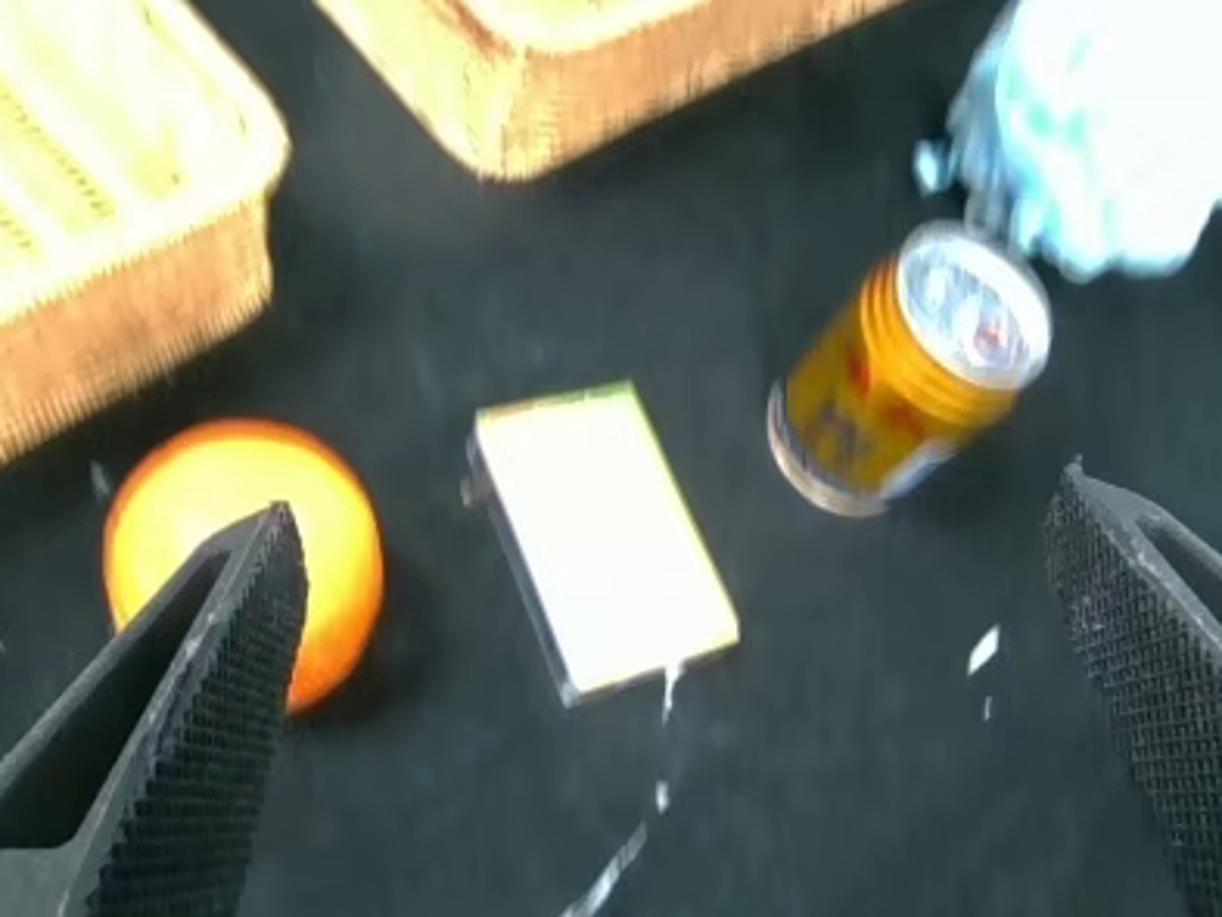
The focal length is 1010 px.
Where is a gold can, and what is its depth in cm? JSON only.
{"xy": [912, 374], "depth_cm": 33.4}
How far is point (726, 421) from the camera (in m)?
0.396
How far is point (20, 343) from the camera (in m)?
0.273
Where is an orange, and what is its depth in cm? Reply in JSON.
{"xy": [244, 464], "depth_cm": 25.7}
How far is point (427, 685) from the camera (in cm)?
31.6
